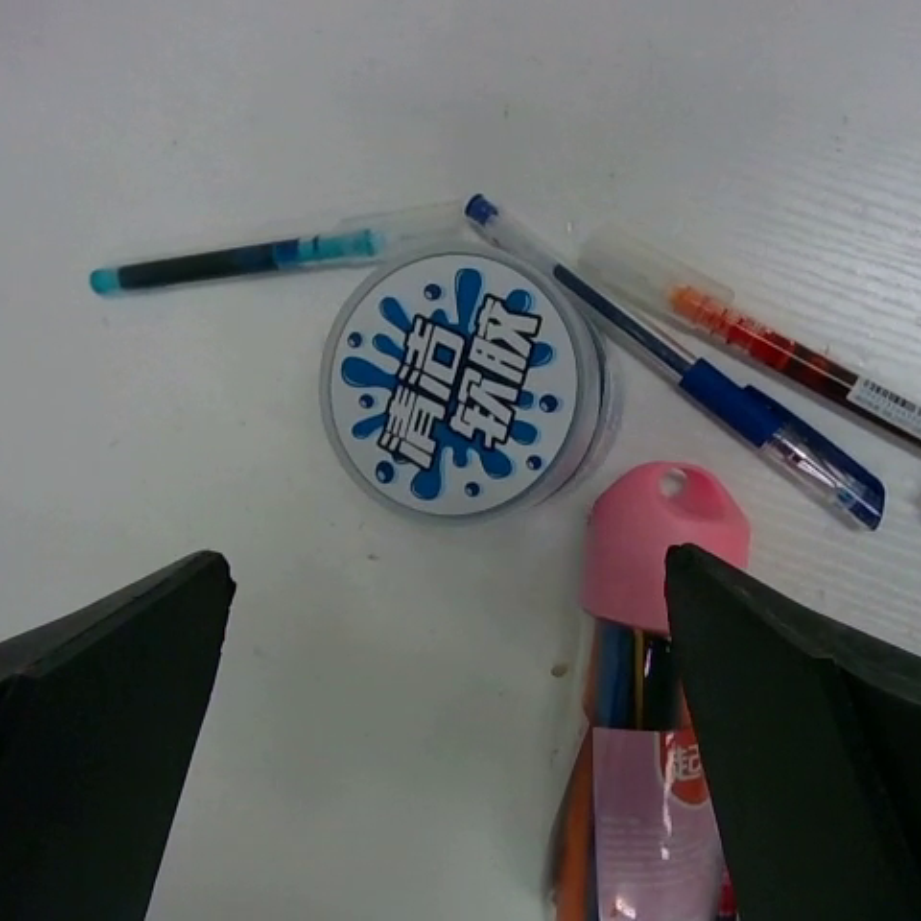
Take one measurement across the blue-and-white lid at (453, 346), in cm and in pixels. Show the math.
True size ≈ 5.9 cm
Edge pixels: (432, 253), (492, 511)
Apparent size = sqrt((492 - 432)^2 + (511 - 253)^2) = 265 px
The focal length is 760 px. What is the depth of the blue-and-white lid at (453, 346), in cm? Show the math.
Distance from the camera = focal length * true size / apparent size = 760 * 5.9 / 265 = 16.9 cm
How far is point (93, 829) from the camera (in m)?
0.096
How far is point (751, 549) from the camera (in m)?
0.218
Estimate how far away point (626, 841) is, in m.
0.189
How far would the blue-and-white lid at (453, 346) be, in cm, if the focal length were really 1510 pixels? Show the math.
Distance from the camera = focal length * true size / apparent size = 1510 * 5.9 / 265 = 33.6 cm
